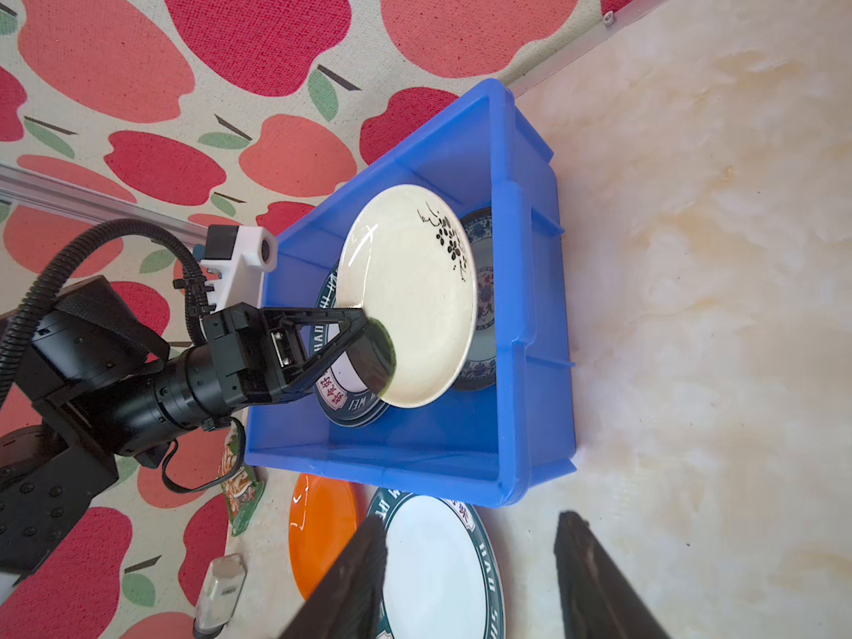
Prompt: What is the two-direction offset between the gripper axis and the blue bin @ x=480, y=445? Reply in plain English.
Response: In the gripper frame, pointing the fingers straight at the blue bin @ x=480, y=445 calls for a shift of 1.3 centimeters right and 14.2 centimeters down.

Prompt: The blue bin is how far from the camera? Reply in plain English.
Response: Along the camera's viewing axis, the blue bin is 31.5 centimeters out.

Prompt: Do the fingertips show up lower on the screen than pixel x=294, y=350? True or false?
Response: True.

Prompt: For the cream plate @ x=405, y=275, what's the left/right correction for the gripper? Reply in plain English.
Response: Taken left-right from the claw, the cream plate @ x=405, y=275 is located 4.6 centimeters left.

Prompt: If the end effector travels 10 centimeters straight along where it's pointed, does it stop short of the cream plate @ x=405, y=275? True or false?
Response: true

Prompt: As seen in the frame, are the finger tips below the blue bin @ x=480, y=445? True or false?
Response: True.

